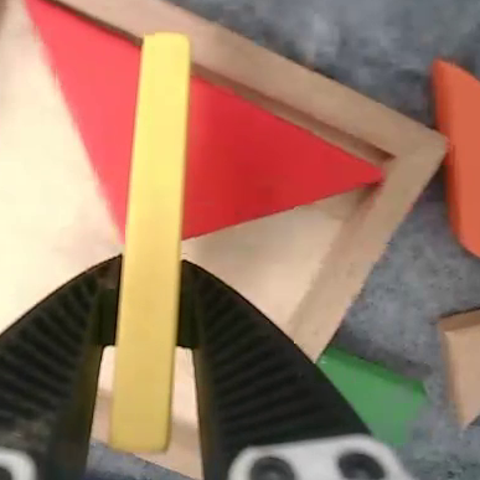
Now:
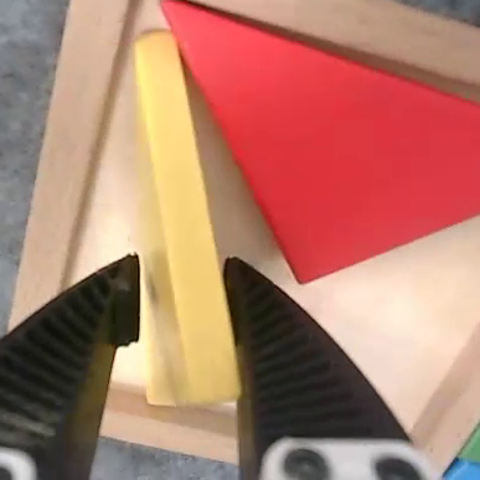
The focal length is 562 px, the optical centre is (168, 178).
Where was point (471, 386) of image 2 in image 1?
hidden
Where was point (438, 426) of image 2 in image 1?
hidden
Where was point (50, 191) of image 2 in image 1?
out of view
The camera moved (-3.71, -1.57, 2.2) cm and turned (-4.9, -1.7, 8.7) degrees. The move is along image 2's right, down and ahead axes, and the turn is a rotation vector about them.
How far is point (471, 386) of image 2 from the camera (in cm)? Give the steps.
Match in image 1: hidden, so can't triangulate
Estimated depth ~ 15.0 cm
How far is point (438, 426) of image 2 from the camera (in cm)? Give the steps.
Match in image 1: hidden, so can't triangulate
Estimated depth ~ 15.8 cm
